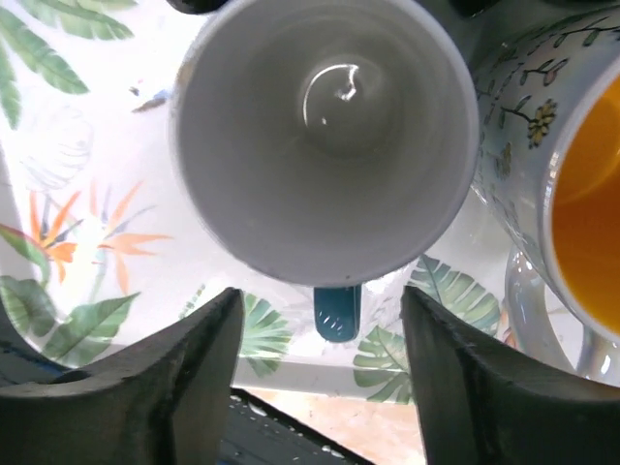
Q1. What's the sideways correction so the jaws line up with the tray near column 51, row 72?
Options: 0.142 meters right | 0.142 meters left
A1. 0.142 meters left

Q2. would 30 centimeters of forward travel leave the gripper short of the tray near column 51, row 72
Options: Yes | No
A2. No

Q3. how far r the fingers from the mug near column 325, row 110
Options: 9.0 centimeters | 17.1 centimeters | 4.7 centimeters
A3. 9.0 centimeters

